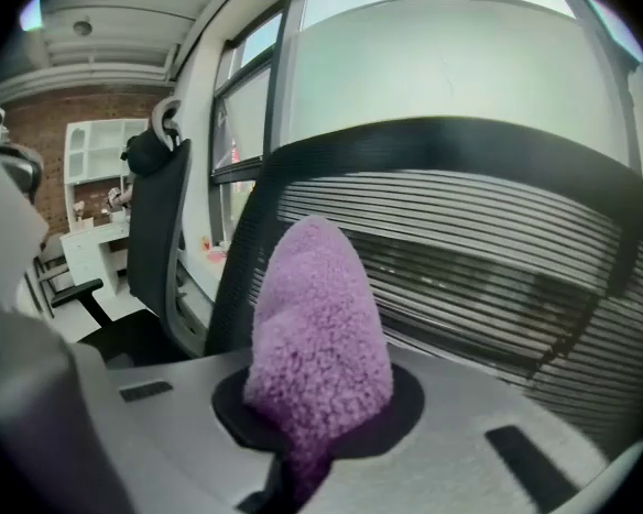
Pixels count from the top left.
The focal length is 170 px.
Is the point at (188, 259) out past 2.3 ft from the camera?
(A) No (B) Yes
B
ok so the point at (181, 217) and the point at (224, 160), which one is further away from the camera in this shot
(A) the point at (181, 217) (B) the point at (224, 160)
B
how far is the point at (181, 217) from the point at (186, 251) in real life
(A) 5.1 ft (B) 1.0 ft (C) 2.9 ft (D) 1.7 ft
A
